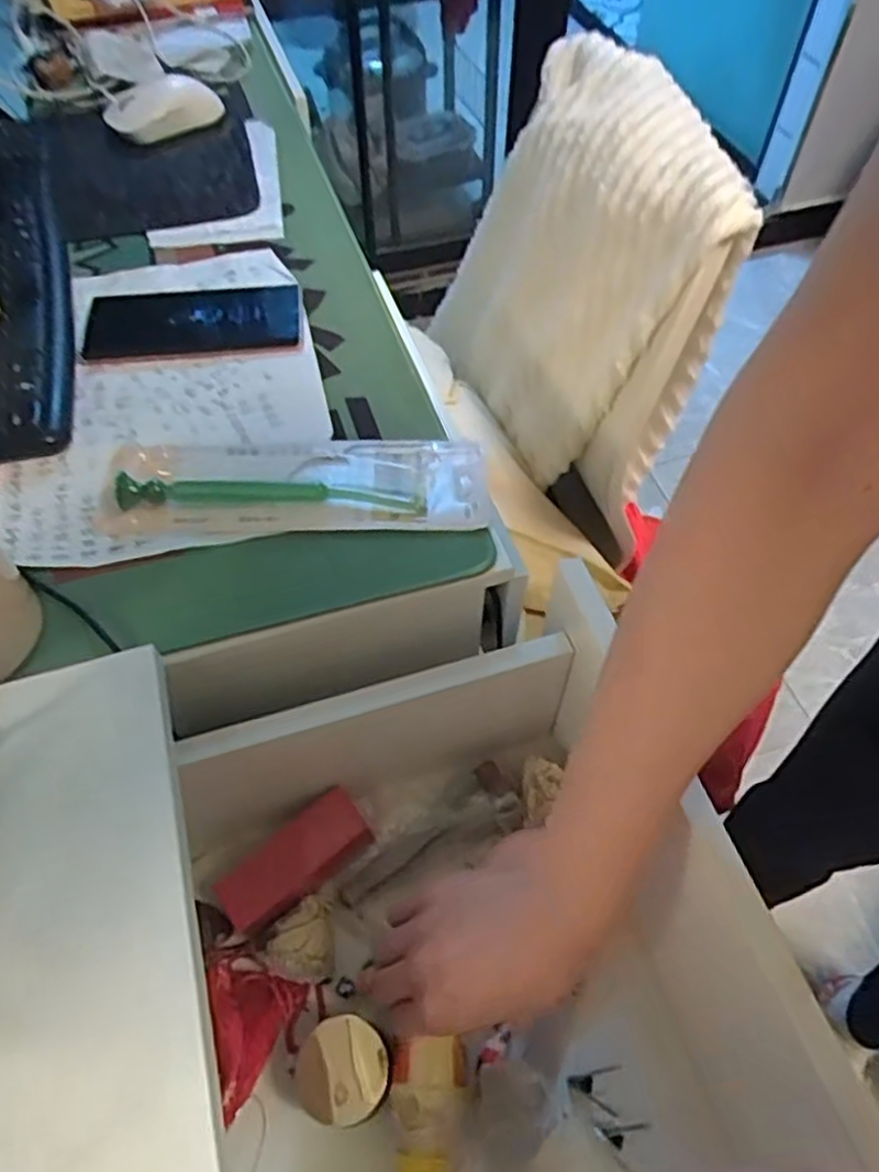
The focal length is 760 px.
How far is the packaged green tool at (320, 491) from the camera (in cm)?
46.4
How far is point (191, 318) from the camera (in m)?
0.548
